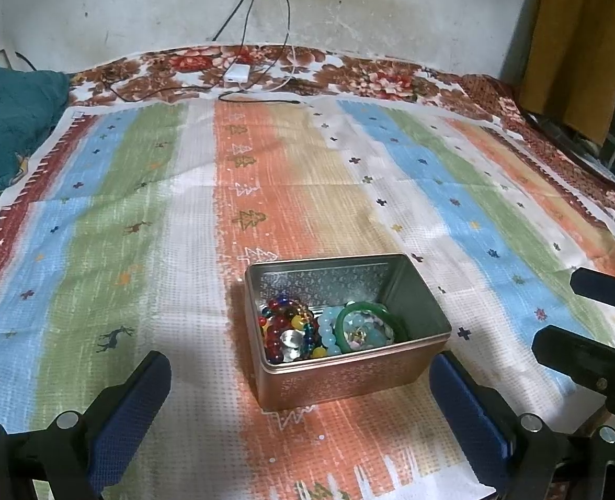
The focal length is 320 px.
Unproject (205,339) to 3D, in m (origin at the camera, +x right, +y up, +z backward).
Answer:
(-0.086, -0.074, -0.254)

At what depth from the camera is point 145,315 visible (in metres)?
0.26

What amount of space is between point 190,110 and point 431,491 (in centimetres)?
75.2

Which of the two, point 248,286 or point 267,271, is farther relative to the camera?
point 267,271

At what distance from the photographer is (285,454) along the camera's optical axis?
0.19 metres

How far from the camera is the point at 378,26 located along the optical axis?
0.96 meters

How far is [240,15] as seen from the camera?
843mm

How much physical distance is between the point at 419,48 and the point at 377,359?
1266 mm

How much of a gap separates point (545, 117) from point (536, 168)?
0.51 m

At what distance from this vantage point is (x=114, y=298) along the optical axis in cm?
26.7

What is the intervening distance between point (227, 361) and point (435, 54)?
1.34 meters

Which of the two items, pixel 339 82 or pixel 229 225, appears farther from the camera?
pixel 339 82

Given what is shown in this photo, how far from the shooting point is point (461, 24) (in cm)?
97.0

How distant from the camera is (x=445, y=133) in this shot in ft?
2.47

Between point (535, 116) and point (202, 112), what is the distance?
126.1 cm

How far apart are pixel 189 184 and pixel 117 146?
0.22 m

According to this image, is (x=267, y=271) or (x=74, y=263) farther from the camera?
(x=74, y=263)

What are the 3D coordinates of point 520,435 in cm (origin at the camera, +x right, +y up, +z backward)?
(5.4, -4.5, -5.7)

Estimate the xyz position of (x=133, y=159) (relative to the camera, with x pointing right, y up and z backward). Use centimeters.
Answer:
(-28.8, 15.4, -46.6)

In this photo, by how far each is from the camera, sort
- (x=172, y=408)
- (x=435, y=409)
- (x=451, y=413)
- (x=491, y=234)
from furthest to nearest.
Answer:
(x=491, y=234) > (x=435, y=409) > (x=172, y=408) > (x=451, y=413)

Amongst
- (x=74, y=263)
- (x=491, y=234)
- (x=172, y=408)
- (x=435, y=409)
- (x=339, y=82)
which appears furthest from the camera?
(x=339, y=82)

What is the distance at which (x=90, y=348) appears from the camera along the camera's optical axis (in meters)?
0.22

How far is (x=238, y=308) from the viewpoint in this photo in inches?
11.26
